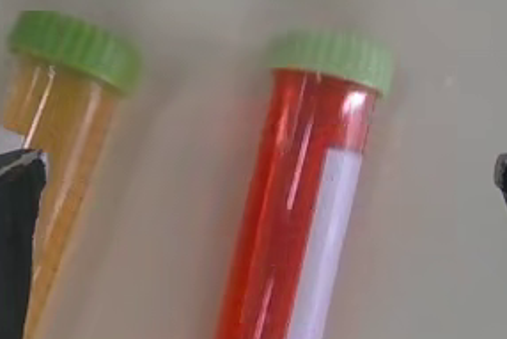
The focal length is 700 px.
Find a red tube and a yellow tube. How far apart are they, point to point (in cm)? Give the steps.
Red tube: at (302, 236), depth ≈ 18.6 cm
Yellow tube: at (55, 125), depth ≈ 17.8 cm
Difference across the image ≈ 7.0 cm
Depth difference = 18.6 - 17.8 = 0.8 cm
Distance = √(difference across the image² + depth difference²) = √(7.0² + 0.8²) = 7.0 cm
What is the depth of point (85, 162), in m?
0.183
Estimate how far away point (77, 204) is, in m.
0.186
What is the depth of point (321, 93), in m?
0.190
